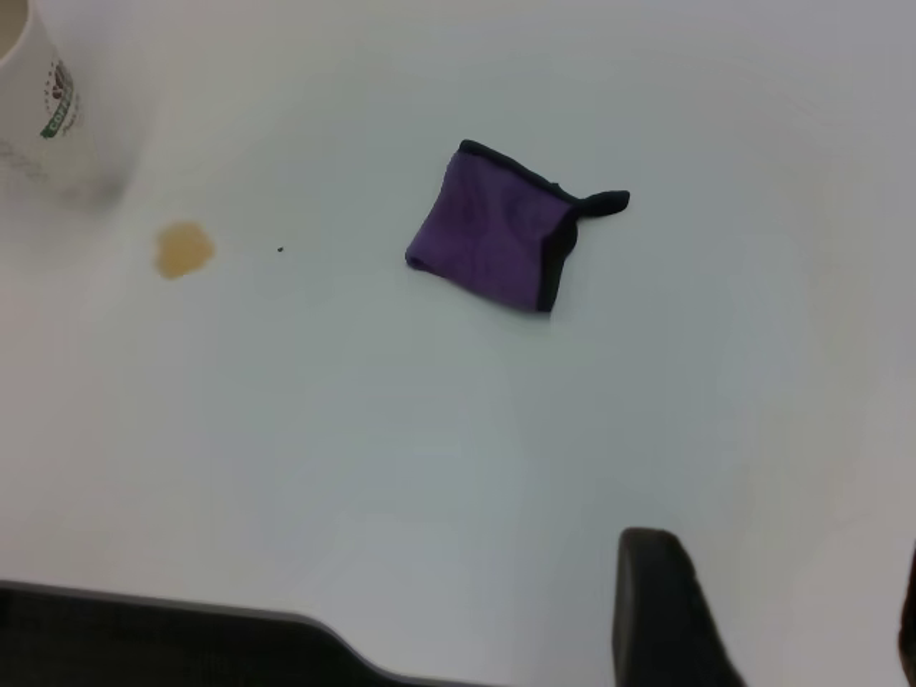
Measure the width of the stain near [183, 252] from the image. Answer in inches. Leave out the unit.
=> 1.6
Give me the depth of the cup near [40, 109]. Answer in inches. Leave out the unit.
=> 20.6
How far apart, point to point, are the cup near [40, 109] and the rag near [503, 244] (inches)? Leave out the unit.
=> 11.7
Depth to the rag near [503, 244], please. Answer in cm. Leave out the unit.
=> 59.2
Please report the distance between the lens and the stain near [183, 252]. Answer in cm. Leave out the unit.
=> 59.5
